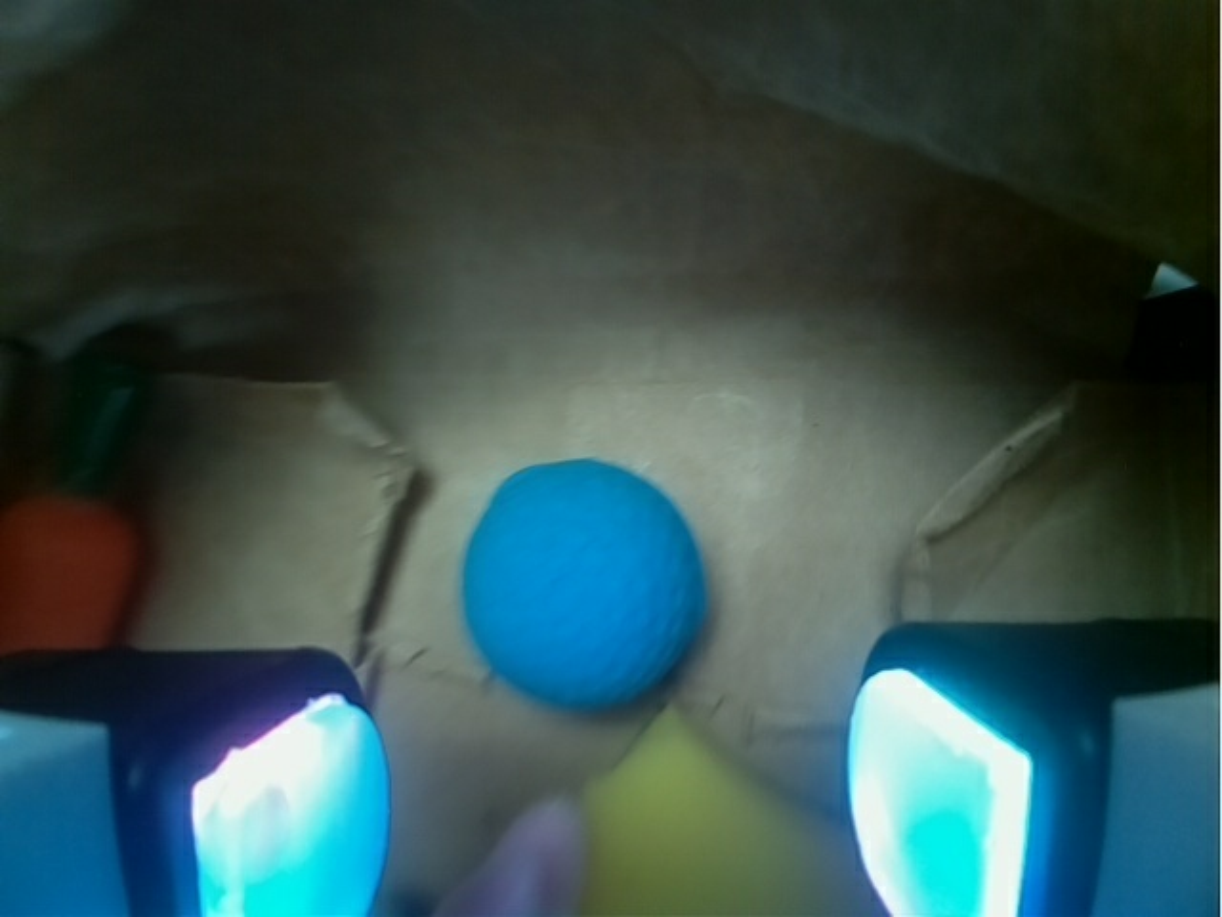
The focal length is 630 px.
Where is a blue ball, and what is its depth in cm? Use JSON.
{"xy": [583, 583], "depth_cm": 9.5}
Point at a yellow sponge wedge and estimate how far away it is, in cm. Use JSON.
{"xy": [697, 831], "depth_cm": 9.1}
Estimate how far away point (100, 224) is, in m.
0.11
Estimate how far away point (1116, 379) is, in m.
0.11
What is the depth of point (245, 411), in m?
0.14
